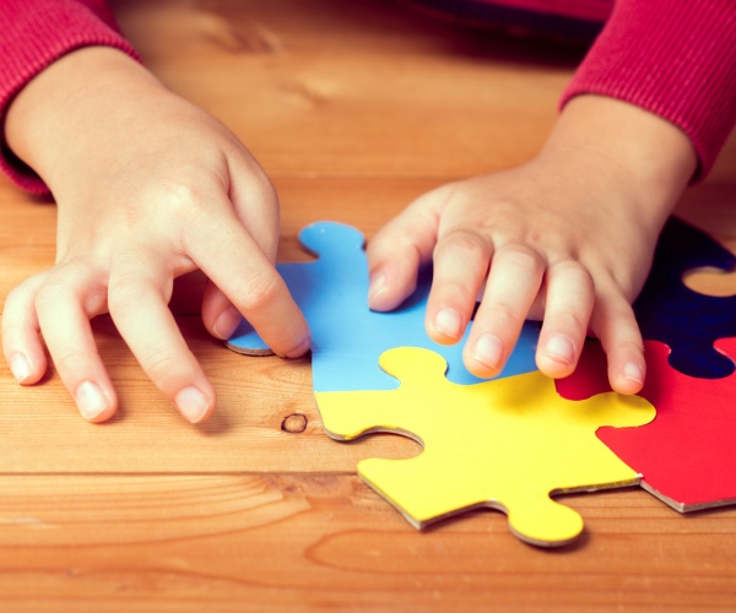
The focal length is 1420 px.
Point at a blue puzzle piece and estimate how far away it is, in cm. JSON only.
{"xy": [358, 323], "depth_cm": 39.2}
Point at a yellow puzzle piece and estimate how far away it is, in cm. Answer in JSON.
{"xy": [485, 443], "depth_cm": 34.9}
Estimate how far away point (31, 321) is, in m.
0.371
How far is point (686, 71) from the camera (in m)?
0.448
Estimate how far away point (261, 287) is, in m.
0.366
